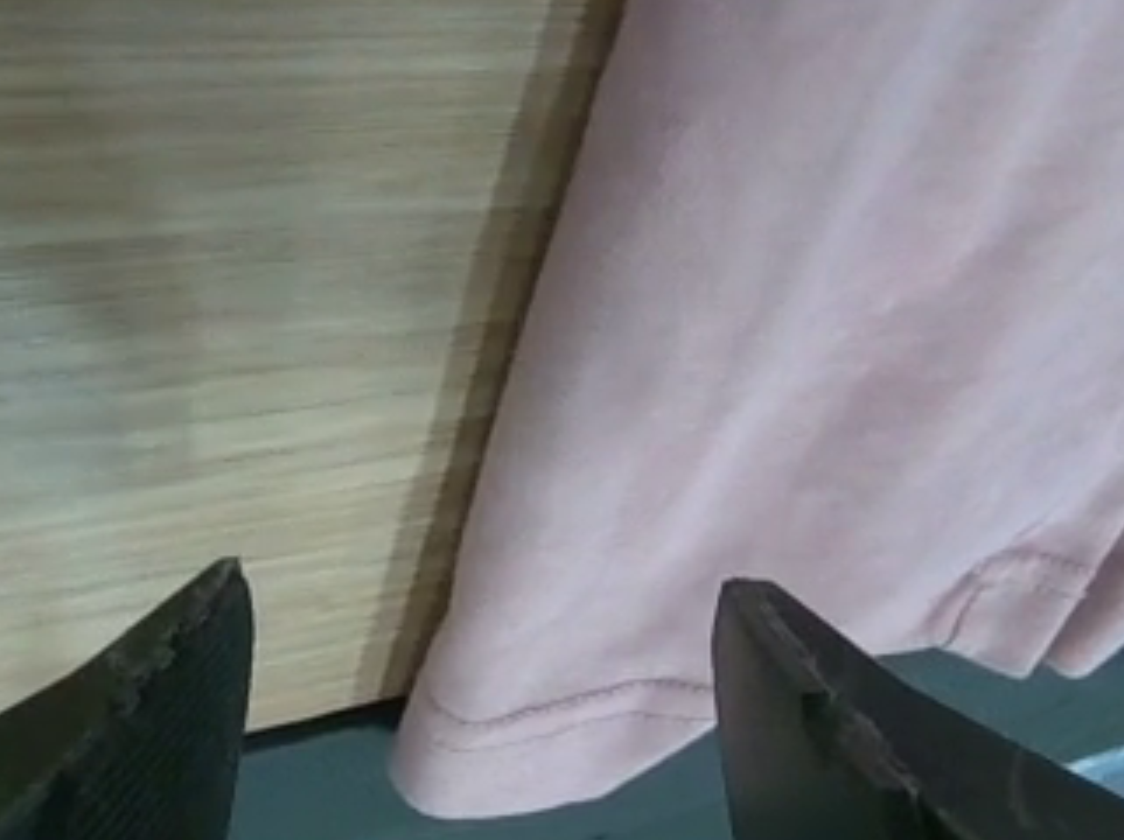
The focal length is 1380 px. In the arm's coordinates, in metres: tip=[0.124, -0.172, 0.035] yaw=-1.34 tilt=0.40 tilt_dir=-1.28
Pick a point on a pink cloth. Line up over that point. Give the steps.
Pink cloth: pixel (1104, 173)
Going straight down, the gripper lands at: (400, 410)
Error right in the image: about 0.099 m
Error up in the image: about 0.009 m
Image right, in the arm's axes = (cos(yaw), sin(yaw)) = (cos(-1.34), sin(-1.34)) = (0.229, -0.973)
Image up, in the arm's axes = (-sin(yaw), cos(yaw)) = (0.973, 0.229)
Move = error right * image right + error up * image up = 0.099 * (0.229, -0.973) + 0.009 * (0.973, 0.229) = (0.031, -0.094) m
Goal = tip + move = (0.124, -0.172) + (0.031, -0.094) = (0.155, -0.266) m
Length of the move = sqrt(0.031^2 + (-0.094)^2) = 0.099 m
Lined up already (within 0.02 m)? 0.099 >= 0.02, so no
